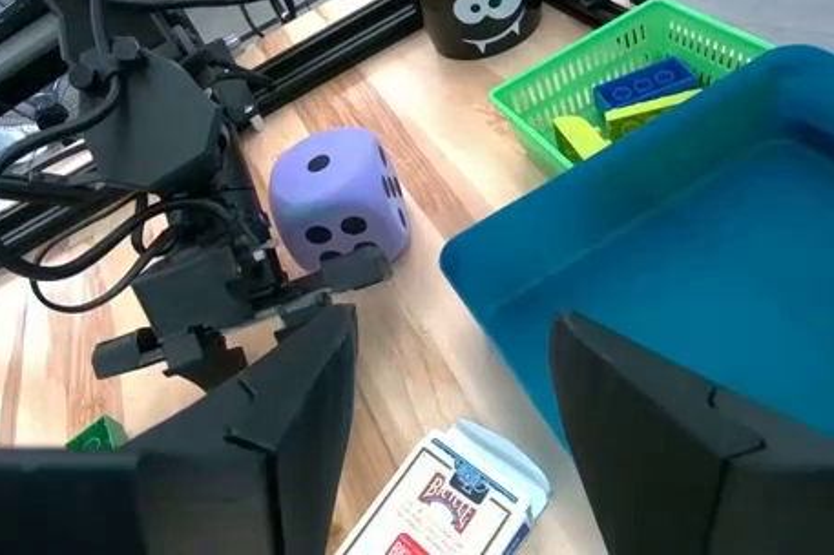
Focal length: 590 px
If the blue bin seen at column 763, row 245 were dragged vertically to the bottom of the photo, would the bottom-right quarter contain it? yes
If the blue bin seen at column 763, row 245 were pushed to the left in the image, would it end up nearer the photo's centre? yes
